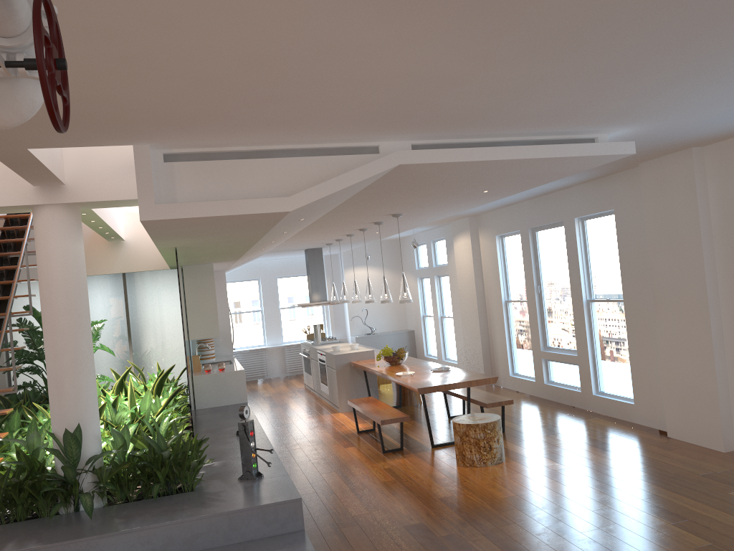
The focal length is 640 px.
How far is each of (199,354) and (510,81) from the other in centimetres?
800

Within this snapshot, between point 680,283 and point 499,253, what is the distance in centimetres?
385

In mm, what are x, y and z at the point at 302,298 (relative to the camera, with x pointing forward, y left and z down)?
(14053, 1418, 499)

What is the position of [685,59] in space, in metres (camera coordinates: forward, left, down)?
(3.09, -1.55, -1.05)

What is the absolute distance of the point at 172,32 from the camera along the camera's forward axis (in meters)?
2.21

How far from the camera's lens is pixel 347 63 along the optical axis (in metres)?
2.68

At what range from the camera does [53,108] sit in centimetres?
117

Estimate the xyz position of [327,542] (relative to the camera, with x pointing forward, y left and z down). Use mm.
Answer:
(4463, 274, 1874)

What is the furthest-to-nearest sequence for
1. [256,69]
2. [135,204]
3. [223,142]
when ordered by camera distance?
1. [135,204]
2. [223,142]
3. [256,69]

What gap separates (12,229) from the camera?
7327 mm

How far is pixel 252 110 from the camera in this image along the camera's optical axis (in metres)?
3.23

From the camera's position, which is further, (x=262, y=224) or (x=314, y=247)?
(x=314, y=247)

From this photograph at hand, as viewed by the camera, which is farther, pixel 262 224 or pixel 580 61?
pixel 262 224

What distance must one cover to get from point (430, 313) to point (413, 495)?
25.4 ft

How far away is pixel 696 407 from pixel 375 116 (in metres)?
4.32

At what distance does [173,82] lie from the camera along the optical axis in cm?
271

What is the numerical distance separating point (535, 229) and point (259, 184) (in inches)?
216

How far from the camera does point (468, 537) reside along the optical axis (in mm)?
4325

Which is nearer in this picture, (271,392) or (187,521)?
(187,521)

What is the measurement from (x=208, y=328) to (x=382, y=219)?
2832 millimetres

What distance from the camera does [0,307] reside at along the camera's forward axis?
6443 millimetres

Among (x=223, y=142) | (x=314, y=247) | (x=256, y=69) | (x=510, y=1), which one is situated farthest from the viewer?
(x=314, y=247)

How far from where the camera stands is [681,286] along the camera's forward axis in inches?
233
